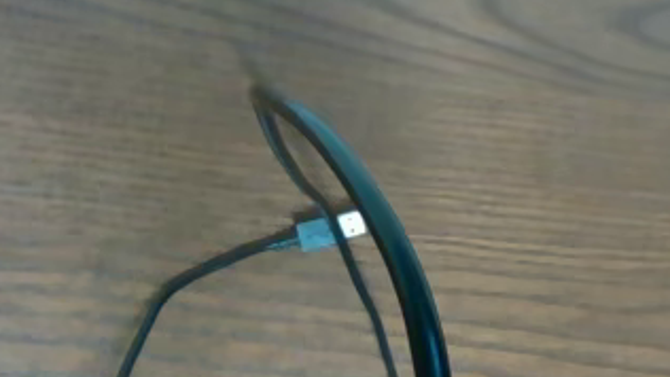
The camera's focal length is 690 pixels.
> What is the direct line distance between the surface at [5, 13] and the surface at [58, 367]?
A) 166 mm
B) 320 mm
A
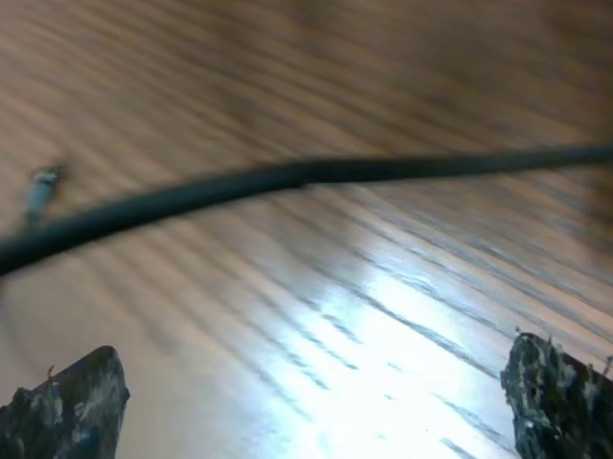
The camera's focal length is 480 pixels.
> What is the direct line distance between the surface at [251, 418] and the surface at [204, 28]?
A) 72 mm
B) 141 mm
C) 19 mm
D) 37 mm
B
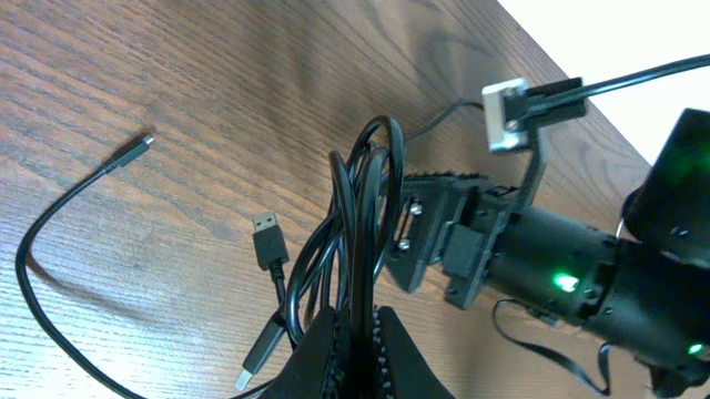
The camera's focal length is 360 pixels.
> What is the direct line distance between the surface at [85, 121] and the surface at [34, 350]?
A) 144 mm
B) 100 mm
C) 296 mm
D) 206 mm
A
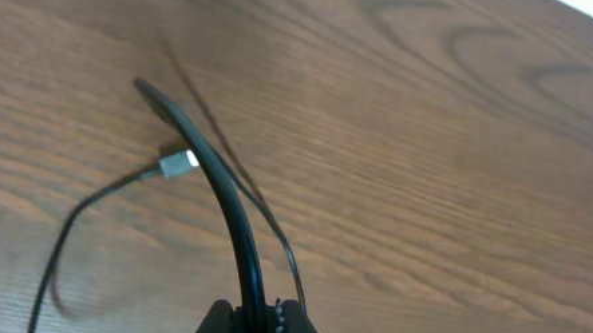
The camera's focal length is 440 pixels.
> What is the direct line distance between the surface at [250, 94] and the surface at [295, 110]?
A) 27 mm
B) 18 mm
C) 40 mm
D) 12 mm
C
